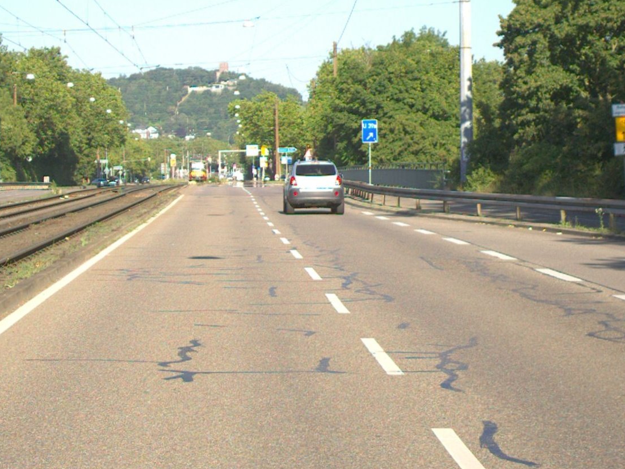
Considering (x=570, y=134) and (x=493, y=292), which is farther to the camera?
(x=570, y=134)

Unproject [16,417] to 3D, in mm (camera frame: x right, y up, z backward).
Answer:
(-1787, -1095, -11742)

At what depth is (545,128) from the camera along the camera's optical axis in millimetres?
66317

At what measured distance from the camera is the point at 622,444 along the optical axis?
10890 millimetres

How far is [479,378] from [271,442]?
3.59 metres

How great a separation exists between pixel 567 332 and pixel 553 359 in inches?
95.8

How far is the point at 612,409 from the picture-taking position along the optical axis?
488 inches

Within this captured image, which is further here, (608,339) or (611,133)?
(611,133)

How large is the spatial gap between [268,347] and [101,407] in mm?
4241

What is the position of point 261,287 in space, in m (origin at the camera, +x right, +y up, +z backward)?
(-0.63, -0.65, -24.24)

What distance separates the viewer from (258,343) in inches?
652

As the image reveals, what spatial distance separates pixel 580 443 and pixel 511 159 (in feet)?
205

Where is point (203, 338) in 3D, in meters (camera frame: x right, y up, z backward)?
(-0.95, -0.91, -17.08)

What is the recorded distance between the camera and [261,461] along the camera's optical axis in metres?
10.1

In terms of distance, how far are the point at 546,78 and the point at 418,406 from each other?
54.8 meters

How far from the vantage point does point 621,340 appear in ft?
56.5

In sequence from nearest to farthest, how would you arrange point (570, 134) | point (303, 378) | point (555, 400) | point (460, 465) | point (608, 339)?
point (460, 465) → point (555, 400) → point (303, 378) → point (608, 339) → point (570, 134)

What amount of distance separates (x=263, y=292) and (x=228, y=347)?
677 cm

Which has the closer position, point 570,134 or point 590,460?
point 590,460

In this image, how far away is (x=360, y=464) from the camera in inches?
396

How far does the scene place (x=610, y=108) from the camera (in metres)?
58.6

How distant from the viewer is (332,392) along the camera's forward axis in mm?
13169

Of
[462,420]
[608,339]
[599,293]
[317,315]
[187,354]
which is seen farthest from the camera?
[599,293]
